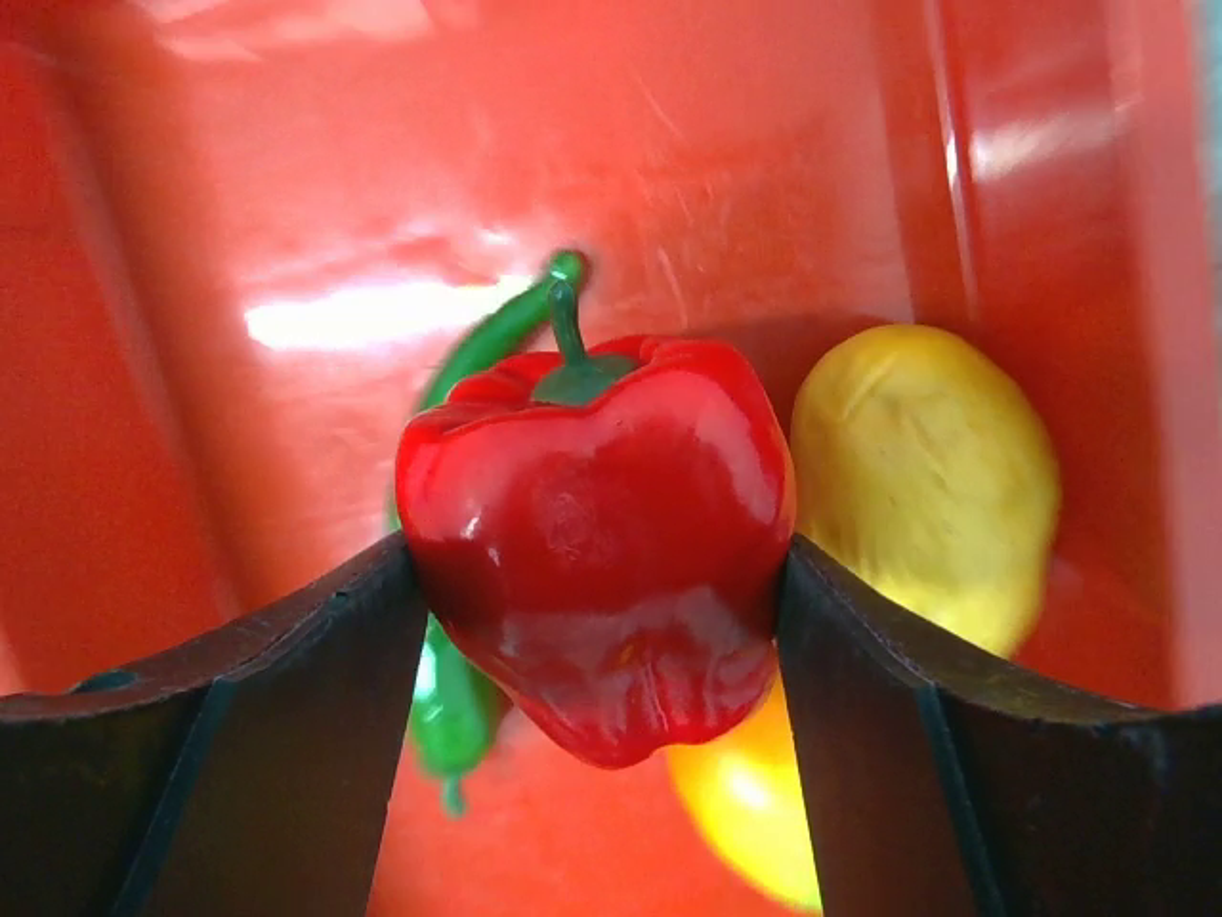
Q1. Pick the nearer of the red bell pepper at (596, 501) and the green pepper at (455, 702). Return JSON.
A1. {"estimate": "red bell pepper"}

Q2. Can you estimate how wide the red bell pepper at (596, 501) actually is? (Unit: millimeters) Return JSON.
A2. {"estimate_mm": 79}

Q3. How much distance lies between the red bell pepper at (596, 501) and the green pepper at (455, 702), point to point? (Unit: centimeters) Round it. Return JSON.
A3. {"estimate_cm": 13}

